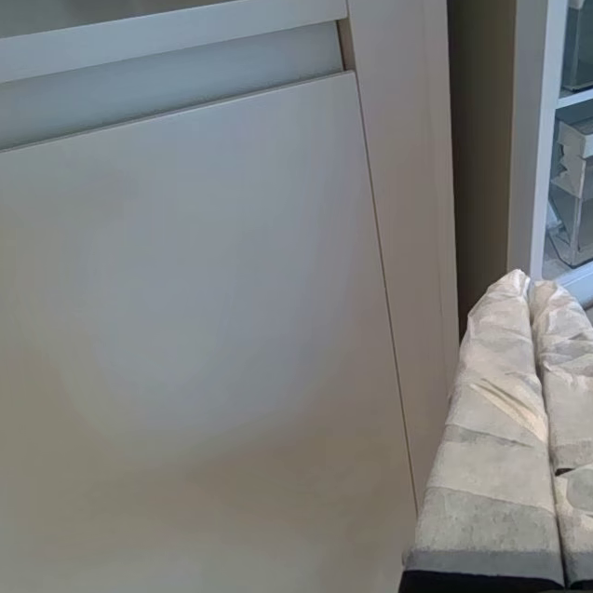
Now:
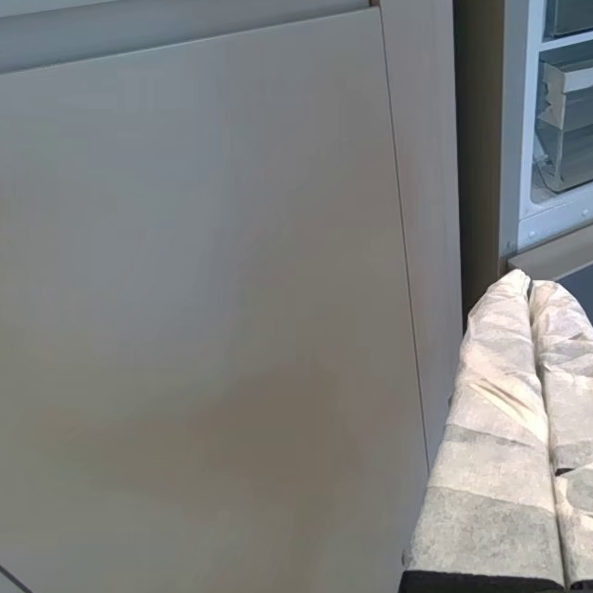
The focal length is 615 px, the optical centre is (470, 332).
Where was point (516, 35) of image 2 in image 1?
[529, 92]
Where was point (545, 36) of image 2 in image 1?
[563, 91]
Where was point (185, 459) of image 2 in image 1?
[133, 592]
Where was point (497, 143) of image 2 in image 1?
[503, 218]
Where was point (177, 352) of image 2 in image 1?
[114, 484]
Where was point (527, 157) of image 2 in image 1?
[539, 224]
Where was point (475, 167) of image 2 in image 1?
[476, 241]
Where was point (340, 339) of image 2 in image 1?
[318, 444]
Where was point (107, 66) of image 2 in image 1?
out of view
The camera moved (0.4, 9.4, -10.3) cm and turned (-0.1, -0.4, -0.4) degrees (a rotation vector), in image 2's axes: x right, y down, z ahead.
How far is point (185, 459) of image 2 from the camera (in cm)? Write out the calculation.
Same point in image 1: (133, 592)
Lens distortion: small
With the camera's turn undone = (133, 592) rotated by (0.1, 0.4, 0.4) degrees = (137, 587)
Disparity in y = 587 - 459 = 128 px
Pixels from centre = 587 - 332 = 255 px
Depth = (focal length * move down - pixels from centre * move ahead) / disparity = (615 * 9.4 - 255 * (-10.3)) / 128 = (5781 - (-2626.5)) / 128 = 8407.5 / 128 = 65.7 cm
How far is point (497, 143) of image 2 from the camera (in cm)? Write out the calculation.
Same point in image 1: (503, 218)
Lens distortion: small
With the camera's turn undone = (503, 218) rotated by (0.1, 0.4, 0.4) degrees = (508, 217)
Disparity in y = 217 - 143 = 74 px
Pixels from centre = 217 - 332 = -115 px
Depth = (focal length * move down - pixels from centre * move ahead) / disparity = (615 * 9.4 - (-115) * (-10.3)) / 74 = (5781 - 1184.5) / 74 = 4596.5 / 74 = 62.1 cm
